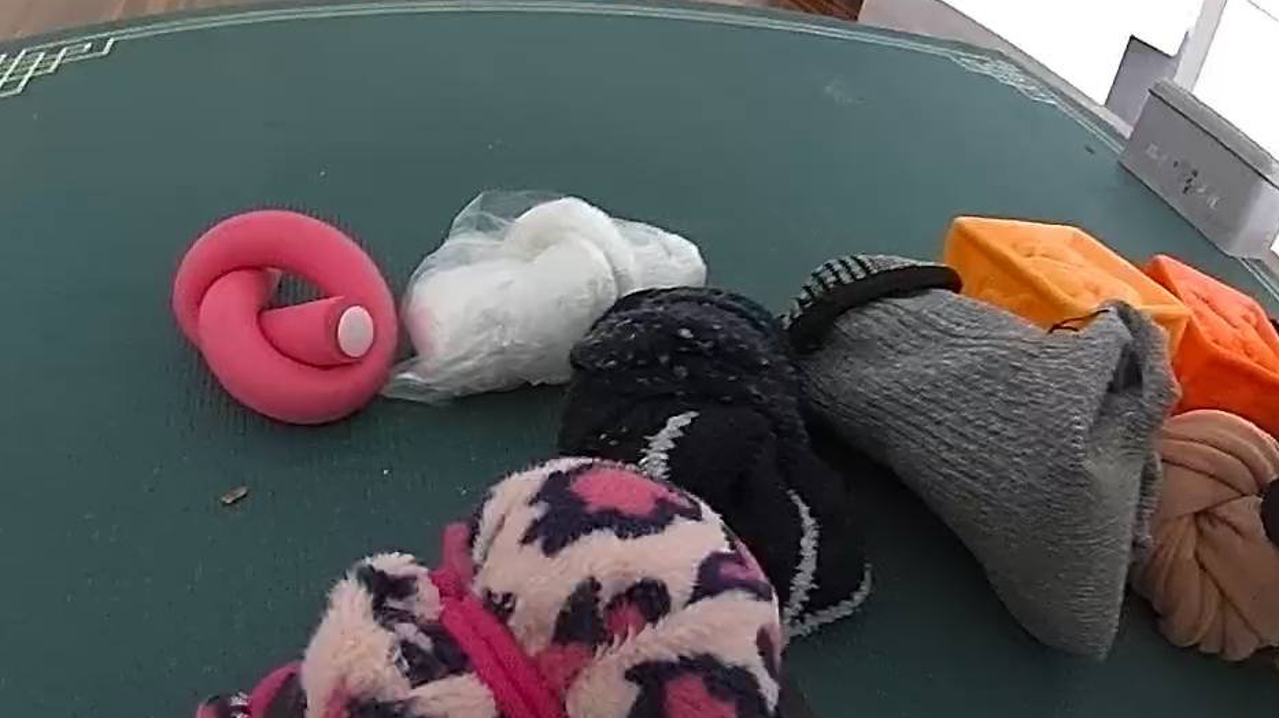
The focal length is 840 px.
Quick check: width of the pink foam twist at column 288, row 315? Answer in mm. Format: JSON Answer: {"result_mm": 48}
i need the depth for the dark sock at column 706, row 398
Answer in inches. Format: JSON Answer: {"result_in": 6.4}
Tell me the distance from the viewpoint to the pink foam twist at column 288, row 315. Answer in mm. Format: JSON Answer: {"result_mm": 189}
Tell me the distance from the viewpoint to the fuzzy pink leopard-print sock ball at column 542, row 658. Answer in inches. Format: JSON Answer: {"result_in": 3.8}
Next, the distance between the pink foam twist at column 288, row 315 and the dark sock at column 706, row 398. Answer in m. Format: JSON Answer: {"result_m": 0.098}
